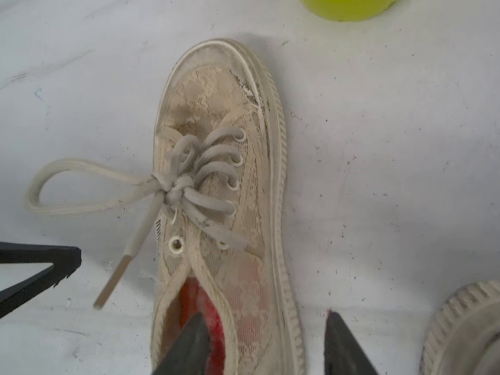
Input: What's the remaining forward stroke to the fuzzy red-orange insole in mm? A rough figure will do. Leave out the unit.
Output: 54
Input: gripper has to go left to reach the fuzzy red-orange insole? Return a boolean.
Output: true
